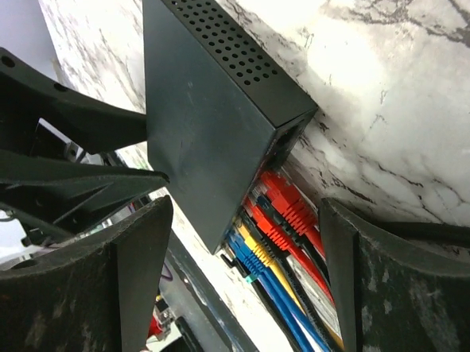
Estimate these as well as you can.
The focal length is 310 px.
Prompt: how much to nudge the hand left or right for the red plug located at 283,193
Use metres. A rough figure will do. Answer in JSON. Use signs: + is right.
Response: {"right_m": 0.02}

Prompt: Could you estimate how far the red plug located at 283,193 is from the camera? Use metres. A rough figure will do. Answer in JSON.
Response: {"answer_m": 0.15}

